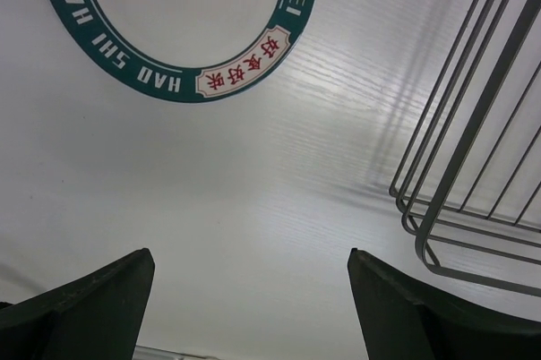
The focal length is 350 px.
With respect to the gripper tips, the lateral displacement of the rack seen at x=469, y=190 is 198 mm to the right.
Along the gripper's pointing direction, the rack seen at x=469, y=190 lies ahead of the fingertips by 141 mm.
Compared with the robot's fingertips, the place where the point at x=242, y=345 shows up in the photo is lower.
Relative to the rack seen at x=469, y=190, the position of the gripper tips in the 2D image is lower.
